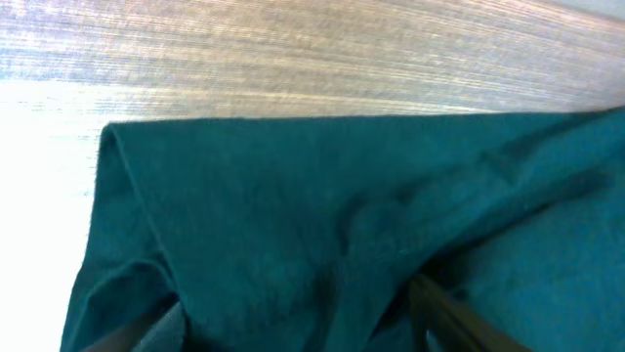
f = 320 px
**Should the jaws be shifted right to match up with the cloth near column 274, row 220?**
No.

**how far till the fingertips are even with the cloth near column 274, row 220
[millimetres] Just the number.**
42

